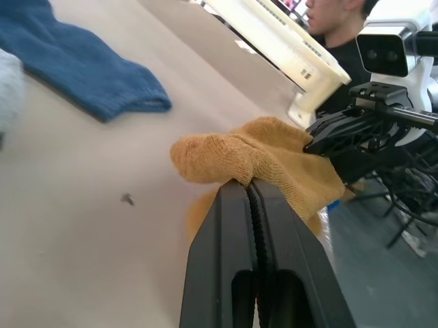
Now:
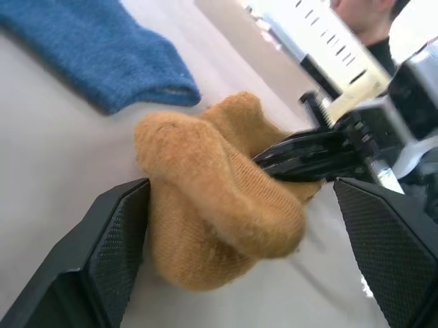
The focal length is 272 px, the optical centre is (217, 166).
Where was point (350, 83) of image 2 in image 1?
[305, 78]
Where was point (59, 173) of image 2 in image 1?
[80, 157]
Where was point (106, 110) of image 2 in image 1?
[103, 119]
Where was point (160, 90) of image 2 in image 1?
[140, 103]
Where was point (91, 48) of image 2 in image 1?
[90, 81]
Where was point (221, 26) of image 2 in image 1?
[194, 44]
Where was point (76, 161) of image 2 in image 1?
[88, 150]
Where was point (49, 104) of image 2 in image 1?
[69, 119]
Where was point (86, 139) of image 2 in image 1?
[93, 138]
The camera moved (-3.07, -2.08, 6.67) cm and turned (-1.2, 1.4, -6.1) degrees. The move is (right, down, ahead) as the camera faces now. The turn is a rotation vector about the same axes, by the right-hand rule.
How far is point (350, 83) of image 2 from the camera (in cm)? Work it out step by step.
In image 1: (305, 78)
Lens distortion: small
Corrected for the turn = (305, 78) rotated by (1.2, -1.4, 6.1) degrees = (307, 82)
Shift in x = 307 - 350 = -43 px
Pixels from centre = 307 - 217 = 90 px
Depth = (focal length × move right - pixels from centre × move ahead) / shift = (272 × (-3.07) - 90 × 6.67) / (-43) = (-835.04 - 600.3) / (-43) = -1435.34 / (-43) = 33.4 cm
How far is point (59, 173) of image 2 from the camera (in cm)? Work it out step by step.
In image 1: (80, 157)
Lens distortion: small
Corrected for the turn = (80, 157) rotated by (1.2, -1.4, 6.1) degrees = (73, 136)
Shift in y = 136 - 173 = -37 px
Pixels from centre = 136 - 166 = -30 px
Depth = (focal length × move down - pixels from centre × move ahead) / shift = (272 × (-2.08) - (-30) × 6.67) / (-37) = (-565.76 - (-200.1)) / (-37) = -365.66 / (-37) = 9.9 cm
